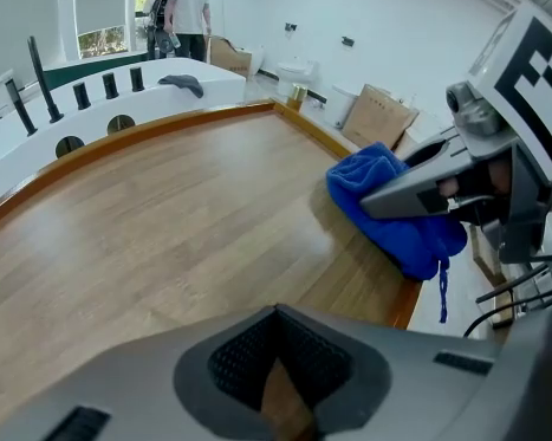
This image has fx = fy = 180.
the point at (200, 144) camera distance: 175mm
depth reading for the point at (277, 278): 123mm
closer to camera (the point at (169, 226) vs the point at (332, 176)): the point at (169, 226)
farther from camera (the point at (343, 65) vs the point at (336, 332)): the point at (343, 65)
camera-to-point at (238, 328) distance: 79mm
